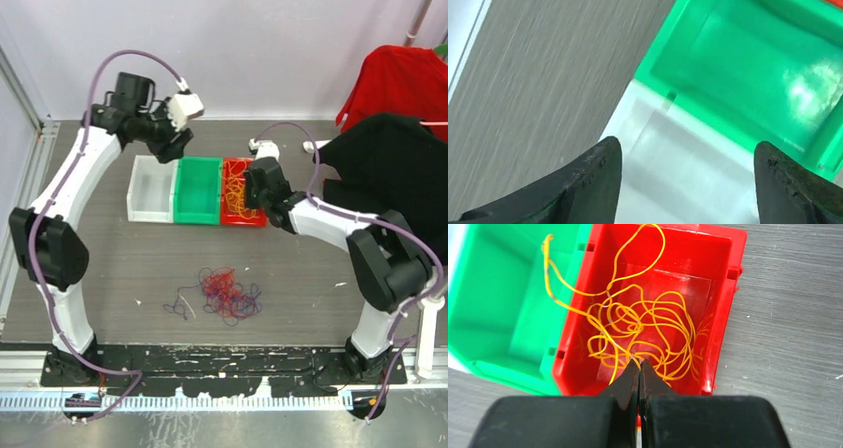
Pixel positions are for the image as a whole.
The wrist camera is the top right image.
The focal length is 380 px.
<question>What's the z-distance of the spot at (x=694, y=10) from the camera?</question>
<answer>30.0 centimetres.</answer>
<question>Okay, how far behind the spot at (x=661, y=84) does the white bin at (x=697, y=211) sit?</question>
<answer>8.0 centimetres.</answer>
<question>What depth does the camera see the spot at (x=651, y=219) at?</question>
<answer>34.7 centimetres.</answer>
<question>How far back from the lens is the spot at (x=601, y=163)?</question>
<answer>11.9 centimetres.</answer>
